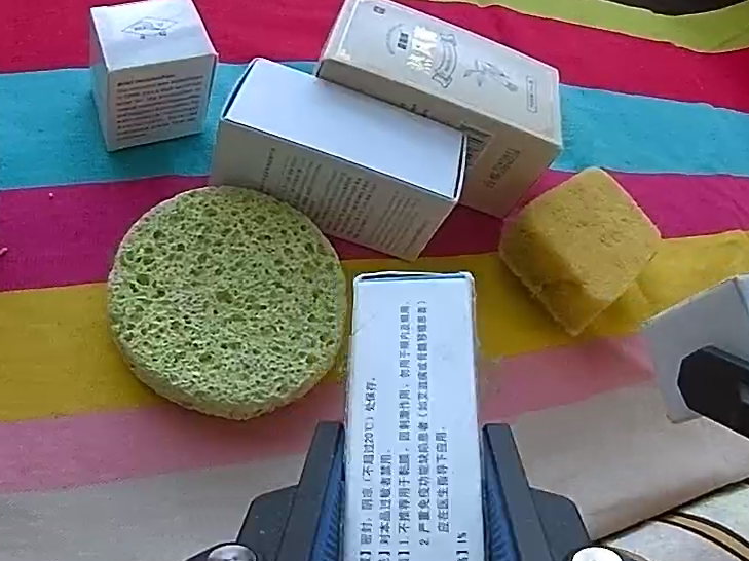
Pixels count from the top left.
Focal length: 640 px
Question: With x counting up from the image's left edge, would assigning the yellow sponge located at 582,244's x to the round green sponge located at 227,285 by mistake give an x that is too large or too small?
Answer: Too large

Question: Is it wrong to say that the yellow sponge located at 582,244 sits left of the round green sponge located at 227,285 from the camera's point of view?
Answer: Yes

